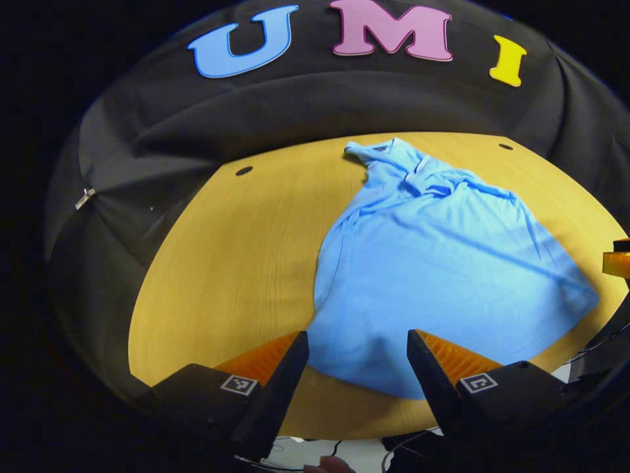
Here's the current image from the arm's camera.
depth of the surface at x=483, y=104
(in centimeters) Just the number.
37.0

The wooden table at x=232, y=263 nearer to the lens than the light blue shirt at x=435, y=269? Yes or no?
No.

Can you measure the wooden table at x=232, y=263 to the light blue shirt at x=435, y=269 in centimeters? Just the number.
26.1

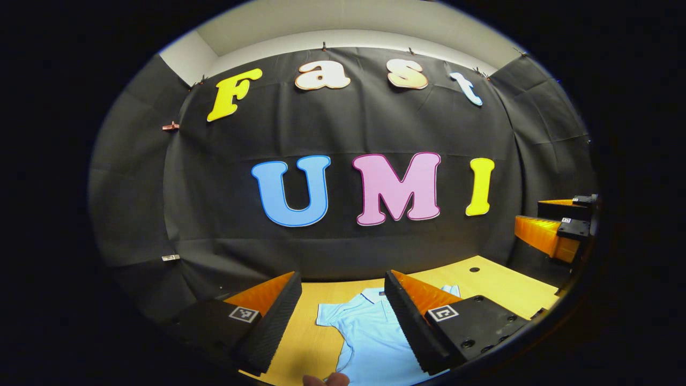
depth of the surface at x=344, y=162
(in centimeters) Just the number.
59.7

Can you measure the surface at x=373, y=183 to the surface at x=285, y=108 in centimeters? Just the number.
48.5

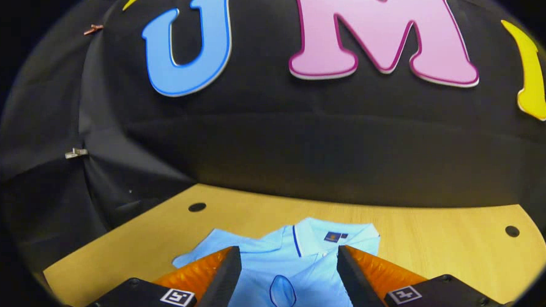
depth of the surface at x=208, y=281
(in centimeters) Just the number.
8.8

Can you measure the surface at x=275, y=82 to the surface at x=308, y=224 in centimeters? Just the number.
34.5

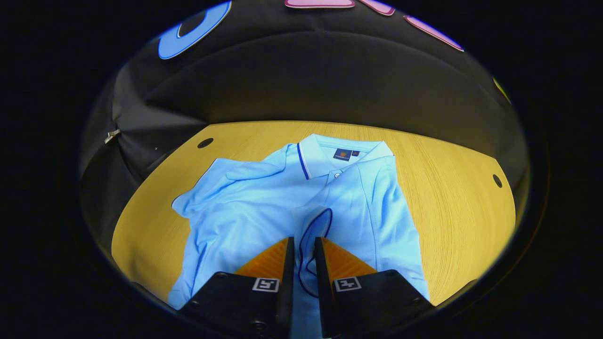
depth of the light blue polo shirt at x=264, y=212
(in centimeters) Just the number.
19.1

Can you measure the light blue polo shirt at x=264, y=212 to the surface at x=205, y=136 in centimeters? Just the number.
36.5

